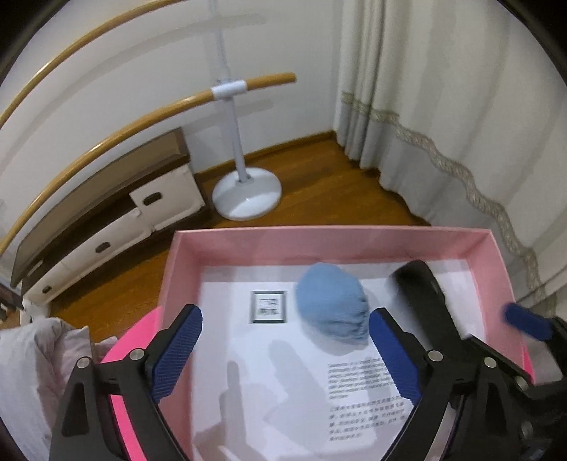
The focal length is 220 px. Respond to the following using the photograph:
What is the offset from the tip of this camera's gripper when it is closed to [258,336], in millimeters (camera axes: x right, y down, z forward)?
(-24, 54, 69)

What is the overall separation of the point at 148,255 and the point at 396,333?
1349 millimetres

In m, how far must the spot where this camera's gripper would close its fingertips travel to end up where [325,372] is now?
0.104

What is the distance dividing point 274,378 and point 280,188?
114.5cm

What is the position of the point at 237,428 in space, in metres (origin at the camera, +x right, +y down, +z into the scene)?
(-0.043, 0.170, 0.149)

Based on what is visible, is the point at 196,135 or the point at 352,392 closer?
the point at 352,392

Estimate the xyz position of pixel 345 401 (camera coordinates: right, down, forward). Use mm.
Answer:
(56, 145, 161)

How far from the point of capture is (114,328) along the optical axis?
920mm

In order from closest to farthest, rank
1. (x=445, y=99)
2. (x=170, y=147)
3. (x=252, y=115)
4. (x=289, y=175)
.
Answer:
(x=445, y=99)
(x=170, y=147)
(x=252, y=115)
(x=289, y=175)

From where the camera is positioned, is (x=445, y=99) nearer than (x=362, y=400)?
No

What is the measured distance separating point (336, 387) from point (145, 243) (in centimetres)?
112.1

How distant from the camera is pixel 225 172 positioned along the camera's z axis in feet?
4.406

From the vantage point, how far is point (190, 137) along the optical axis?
3.351ft

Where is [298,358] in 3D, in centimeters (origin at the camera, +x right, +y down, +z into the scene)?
(1.3, 10.6, 18.7)

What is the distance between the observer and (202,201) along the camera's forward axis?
1.013 metres

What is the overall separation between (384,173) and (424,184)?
296mm

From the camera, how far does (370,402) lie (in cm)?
15.8

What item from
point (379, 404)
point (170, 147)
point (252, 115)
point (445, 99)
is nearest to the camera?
point (379, 404)

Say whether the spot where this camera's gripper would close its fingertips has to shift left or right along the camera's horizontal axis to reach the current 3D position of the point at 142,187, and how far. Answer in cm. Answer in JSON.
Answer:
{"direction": "left", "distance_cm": 58.4}

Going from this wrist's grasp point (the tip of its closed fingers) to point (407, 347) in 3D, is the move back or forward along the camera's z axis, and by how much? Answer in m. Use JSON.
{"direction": "back", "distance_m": 0.057}

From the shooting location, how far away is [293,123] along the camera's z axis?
1.267 m

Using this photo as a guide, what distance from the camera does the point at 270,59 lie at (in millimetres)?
834

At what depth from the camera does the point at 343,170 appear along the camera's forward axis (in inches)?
55.17

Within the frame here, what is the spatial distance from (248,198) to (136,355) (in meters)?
1.185

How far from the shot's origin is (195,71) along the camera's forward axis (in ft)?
2.396

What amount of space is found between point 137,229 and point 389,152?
1388mm

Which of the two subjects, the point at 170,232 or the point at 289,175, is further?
the point at 289,175
